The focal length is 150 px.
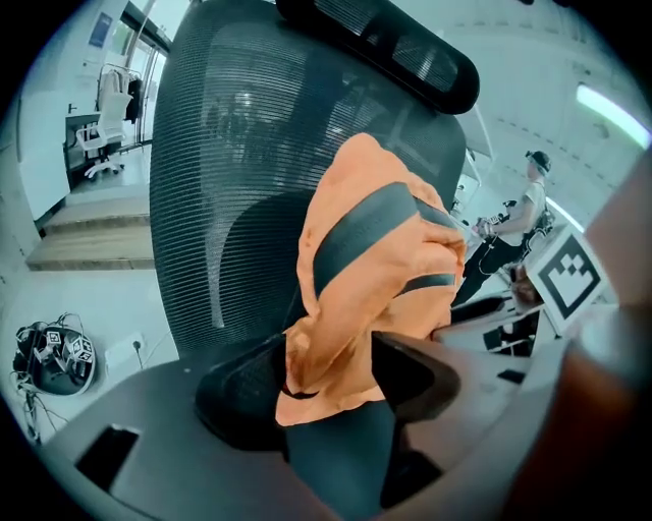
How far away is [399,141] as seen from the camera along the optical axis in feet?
0.65

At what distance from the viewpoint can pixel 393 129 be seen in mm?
186

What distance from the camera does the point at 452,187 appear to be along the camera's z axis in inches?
10.65

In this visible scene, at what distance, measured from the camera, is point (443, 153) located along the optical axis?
0.23 m

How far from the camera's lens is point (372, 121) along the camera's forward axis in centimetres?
16.8

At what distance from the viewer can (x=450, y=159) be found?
24.4 centimetres
